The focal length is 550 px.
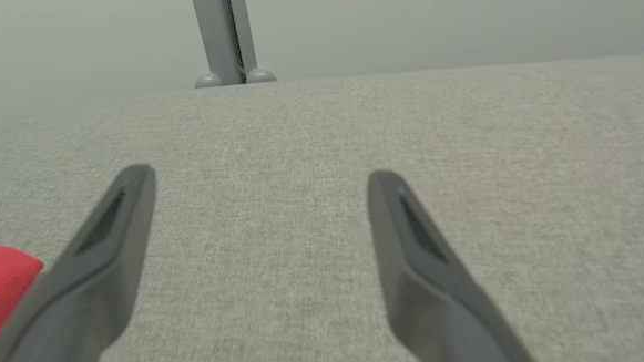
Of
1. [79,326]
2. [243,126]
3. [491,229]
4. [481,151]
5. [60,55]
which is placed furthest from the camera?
[60,55]

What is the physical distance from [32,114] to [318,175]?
10.19 inches

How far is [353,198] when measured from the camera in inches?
10.43

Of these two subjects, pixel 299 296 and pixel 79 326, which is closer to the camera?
pixel 79 326

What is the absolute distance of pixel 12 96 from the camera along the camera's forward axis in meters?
0.728

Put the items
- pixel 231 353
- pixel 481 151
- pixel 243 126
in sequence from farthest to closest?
pixel 243 126 → pixel 481 151 → pixel 231 353

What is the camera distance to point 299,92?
38.6cm

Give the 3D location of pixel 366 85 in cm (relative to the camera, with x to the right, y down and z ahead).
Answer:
(3.1, -6.8, 38.7)

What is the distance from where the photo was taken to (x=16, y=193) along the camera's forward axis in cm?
29.9

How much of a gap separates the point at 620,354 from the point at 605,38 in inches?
21.30

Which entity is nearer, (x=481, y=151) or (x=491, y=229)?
(x=491, y=229)

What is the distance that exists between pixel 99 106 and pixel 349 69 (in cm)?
35.9

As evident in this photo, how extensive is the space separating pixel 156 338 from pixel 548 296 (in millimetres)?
148

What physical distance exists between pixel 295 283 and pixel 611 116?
0.663 feet

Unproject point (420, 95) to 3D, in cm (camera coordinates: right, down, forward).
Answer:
(6.3, -5.6, 35.6)

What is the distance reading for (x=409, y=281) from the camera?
0.085 metres

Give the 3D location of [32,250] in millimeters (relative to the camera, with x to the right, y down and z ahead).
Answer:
(-142, 34, 255)

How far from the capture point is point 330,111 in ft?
1.143

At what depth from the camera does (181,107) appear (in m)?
0.381

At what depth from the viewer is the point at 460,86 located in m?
0.364

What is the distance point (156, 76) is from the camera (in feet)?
2.301

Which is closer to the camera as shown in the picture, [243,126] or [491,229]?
[491,229]

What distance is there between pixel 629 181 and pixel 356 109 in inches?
6.05
